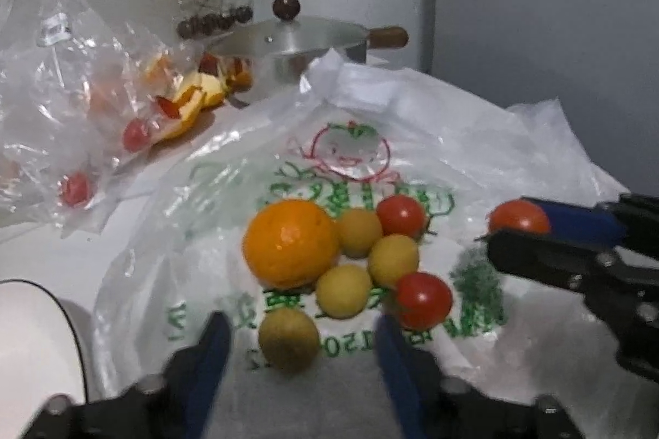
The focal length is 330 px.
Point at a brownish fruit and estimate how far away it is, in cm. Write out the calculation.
Location: (289, 340)
Endpoints: (261, 324), (316, 356)
Span in pixels = √((316 - 261)² + (356 - 324)²) = 64 px
True span ≈ 2.6 cm
Distance from the camera = focal length × true span / span in pixels = 330 × 2.6 / 64 = 13.4 cm
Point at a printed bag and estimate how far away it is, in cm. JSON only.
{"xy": [467, 191], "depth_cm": 19.3}
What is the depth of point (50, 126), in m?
0.19
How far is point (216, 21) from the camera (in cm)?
37.7
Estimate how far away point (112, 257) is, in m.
0.19
